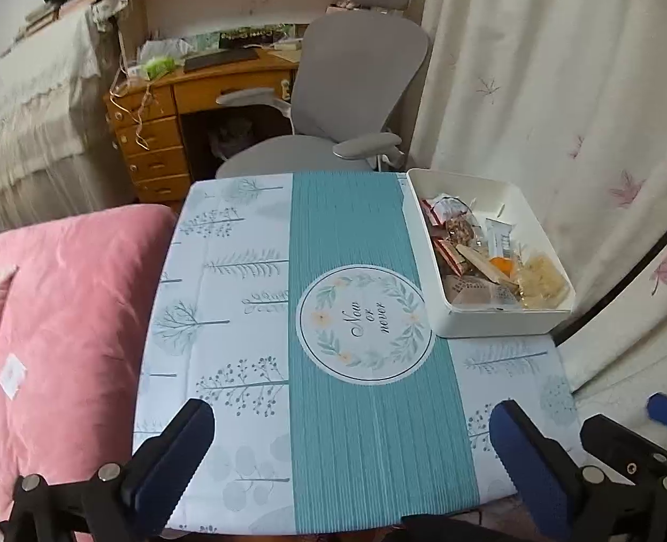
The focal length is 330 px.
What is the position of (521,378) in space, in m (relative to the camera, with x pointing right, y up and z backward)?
(0.282, -0.155, -0.416)

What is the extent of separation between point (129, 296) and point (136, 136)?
37.18 inches

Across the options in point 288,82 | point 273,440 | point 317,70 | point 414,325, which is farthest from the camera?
point 288,82

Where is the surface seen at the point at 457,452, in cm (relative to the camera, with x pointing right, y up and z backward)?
(15.6, -22.7, -35.0)

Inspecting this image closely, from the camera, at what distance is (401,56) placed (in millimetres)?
793

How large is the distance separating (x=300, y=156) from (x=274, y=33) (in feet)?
2.688

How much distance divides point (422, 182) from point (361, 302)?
0.908 feet

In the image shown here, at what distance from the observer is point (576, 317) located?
42.8cm

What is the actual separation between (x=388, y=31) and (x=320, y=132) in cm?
45.6

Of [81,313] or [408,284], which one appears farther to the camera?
[81,313]

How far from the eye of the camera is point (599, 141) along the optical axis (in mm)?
324

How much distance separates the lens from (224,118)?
1644mm

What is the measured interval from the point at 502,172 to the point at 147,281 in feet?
2.865

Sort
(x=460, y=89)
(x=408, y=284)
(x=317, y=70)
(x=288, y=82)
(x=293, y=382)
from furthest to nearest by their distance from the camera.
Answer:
(x=288, y=82) > (x=317, y=70) > (x=460, y=89) > (x=408, y=284) > (x=293, y=382)

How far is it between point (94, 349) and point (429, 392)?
0.653 meters

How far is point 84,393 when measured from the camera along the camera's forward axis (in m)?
0.489

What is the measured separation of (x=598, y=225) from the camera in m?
0.382

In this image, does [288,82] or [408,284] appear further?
[288,82]

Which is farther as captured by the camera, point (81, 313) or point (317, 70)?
point (317, 70)

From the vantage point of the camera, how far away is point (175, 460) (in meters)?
0.078

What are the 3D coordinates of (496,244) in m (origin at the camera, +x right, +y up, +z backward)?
(0.276, 0.052, -0.515)

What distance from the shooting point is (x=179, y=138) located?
1.264 m

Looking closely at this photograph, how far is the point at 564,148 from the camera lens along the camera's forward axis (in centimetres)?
41.6
